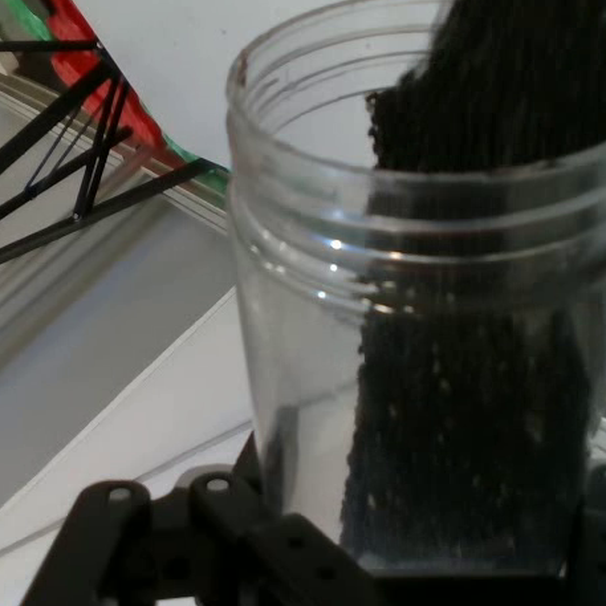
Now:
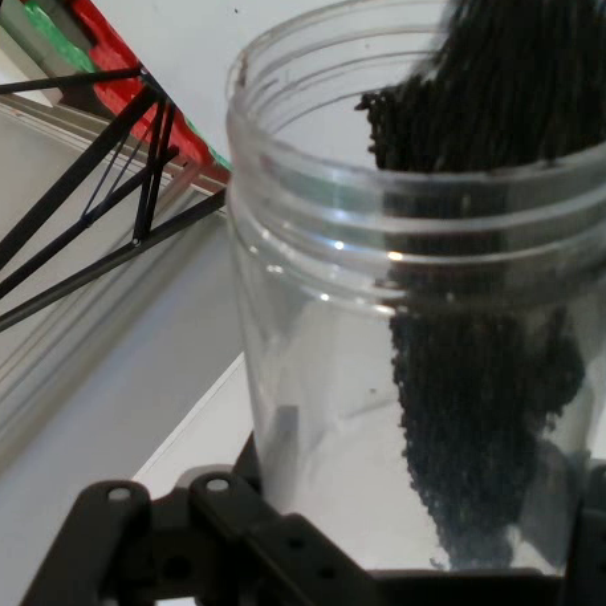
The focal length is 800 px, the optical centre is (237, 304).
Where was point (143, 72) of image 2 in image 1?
[99, 46]
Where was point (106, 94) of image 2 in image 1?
[62, 66]
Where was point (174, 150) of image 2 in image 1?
[127, 130]
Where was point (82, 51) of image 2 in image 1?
[41, 19]
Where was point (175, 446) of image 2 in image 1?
[100, 426]
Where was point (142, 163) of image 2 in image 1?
[91, 140]
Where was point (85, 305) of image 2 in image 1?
[22, 278]
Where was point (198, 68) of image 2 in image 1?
[150, 44]
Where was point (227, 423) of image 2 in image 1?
[154, 407]
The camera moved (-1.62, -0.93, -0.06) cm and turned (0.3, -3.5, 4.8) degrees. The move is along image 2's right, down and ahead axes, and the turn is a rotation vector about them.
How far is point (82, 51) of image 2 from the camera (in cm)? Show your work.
Match in image 1: (41, 19)
Lens distortion: small
Corrected for the turn = (41, 19) rotated by (-0.3, 3.5, -4.8) degrees = (70, 43)
Parallax in x = 70 - 82 = -12 px
Pixels from centre = 70 - 237 = -167 px
Depth = (focal length * move right - pixels from centre * move ahead) / parallax = (800 * (-1.62) - (-167) * (-0.06)) / (-12) = (-1296 - 10.02) / (-12) = -1306.02 / (-12) = 108.8 cm
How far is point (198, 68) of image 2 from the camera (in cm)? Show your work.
Match in image 1: (150, 44)
Lens distortion: small
Corrected for the turn = (150, 44) rotated by (-0.3, 3.5, -4.8) degrees = (178, 56)
Parallax in x = 178 - 198 = -20 px
Pixels from centre = 178 - 237 = -59 px
Depth = (focal length * move right - pixels from centre * move ahead) / parallax = (800 * (-1.62) - (-59) * (-0.06)) / (-20) = (-1296 - 3.54) / (-20) = -1299.54 / (-20) = 65.0 cm
